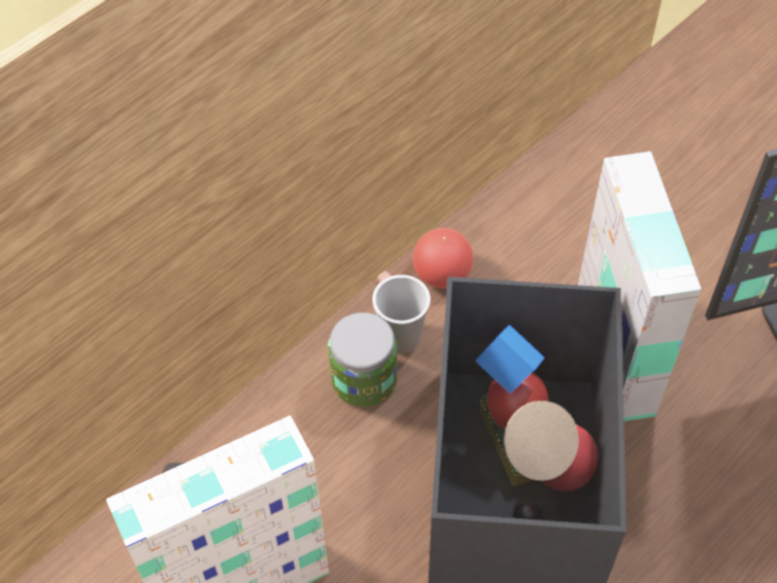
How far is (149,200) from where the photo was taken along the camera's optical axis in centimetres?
177.1

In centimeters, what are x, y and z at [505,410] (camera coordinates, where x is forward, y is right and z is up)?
(151.0, 13.9, -14.1)

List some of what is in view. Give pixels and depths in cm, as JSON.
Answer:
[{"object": "jar", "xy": [362, 360], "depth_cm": 155.0}, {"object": "box", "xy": [643, 274], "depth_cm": 138.5}]

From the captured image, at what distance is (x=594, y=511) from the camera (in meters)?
1.530

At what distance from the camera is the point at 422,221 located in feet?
8.135

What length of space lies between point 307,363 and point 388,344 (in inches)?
5.95

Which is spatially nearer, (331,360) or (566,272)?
(331,360)

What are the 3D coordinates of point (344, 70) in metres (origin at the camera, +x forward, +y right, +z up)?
(1.939, -0.067, 0.337)

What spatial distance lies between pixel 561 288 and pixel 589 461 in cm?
20.3

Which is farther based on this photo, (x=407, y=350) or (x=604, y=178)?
(x=407, y=350)

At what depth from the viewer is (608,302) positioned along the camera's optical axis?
1.482 meters

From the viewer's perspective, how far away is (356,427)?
1.615m

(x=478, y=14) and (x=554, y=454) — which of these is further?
(x=478, y=14)

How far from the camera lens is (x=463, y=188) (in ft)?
8.311

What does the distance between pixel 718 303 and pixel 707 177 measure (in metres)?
0.388

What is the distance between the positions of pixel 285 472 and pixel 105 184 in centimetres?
60.3

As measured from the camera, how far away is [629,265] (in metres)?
1.433

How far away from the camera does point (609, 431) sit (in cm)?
144.1
